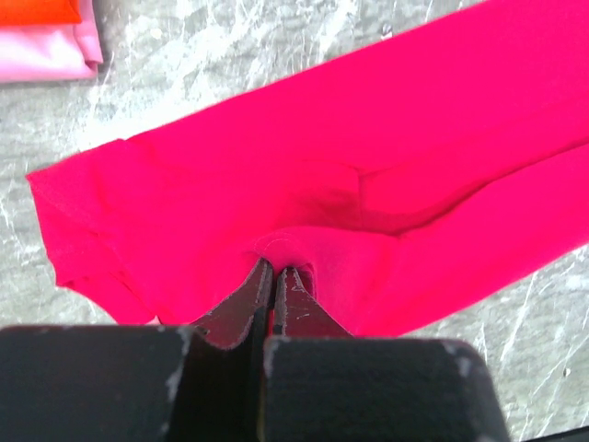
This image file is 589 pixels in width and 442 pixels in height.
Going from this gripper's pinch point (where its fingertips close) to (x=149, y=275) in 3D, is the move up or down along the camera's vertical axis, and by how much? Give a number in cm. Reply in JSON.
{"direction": "down", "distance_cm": 2.3}

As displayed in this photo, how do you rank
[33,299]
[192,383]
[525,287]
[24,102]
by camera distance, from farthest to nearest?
1. [525,287]
2. [33,299]
3. [24,102]
4. [192,383]

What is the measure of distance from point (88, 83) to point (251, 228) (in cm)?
16.0

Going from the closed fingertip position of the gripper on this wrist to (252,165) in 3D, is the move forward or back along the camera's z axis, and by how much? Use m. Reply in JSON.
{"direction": "forward", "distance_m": 0.134}

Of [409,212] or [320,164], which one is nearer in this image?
[320,164]

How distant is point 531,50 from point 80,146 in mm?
370

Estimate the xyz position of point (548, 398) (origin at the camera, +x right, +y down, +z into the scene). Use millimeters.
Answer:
(272, 186, 378)

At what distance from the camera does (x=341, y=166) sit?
0.955 ft

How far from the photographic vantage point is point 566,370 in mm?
375

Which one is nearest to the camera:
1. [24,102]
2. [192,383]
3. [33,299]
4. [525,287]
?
[192,383]

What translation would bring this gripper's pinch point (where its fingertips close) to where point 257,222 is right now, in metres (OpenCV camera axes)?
(-0.023, -0.018, 0.143)

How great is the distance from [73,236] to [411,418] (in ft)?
0.974

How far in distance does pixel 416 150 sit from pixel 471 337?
0.193 meters

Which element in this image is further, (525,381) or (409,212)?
(525,381)

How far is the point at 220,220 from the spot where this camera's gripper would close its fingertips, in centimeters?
14.7

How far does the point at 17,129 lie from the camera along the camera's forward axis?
0.258m

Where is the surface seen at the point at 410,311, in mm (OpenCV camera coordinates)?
(105, 79, 320)

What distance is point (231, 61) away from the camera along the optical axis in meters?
0.271

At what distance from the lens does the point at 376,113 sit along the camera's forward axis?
0.290 meters

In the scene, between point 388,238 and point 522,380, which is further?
point 522,380

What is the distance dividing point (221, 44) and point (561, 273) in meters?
0.377

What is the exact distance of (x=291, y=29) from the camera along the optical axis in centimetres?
27.3

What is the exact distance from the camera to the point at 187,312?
28.9cm

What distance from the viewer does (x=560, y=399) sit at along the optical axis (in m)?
0.381

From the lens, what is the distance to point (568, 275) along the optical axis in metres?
0.353

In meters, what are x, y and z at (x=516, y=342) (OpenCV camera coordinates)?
(0.225, 0.119, 0.359)

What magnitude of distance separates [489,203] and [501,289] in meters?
0.091
